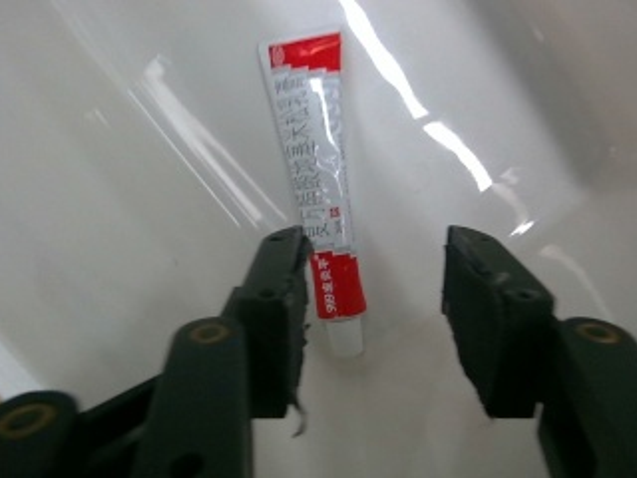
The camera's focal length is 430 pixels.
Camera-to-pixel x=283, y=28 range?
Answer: 179 millimeters.
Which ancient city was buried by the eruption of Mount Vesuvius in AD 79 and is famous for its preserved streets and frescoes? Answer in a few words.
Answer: Pompeii
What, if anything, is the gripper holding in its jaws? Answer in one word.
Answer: Nothing
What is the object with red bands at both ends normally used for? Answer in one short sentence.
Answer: It is used to store and squeeze out a soft product such as cream or ointment.
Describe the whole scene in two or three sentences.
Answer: A small white and red tube with a white cap and printed Chinese characters lies on a shiny, pale surface. The two dark fingers of an open gripper reach in from the bottom of the view, with the left finger close to the tube. Bright streaks of light reflect off the glossy surface.
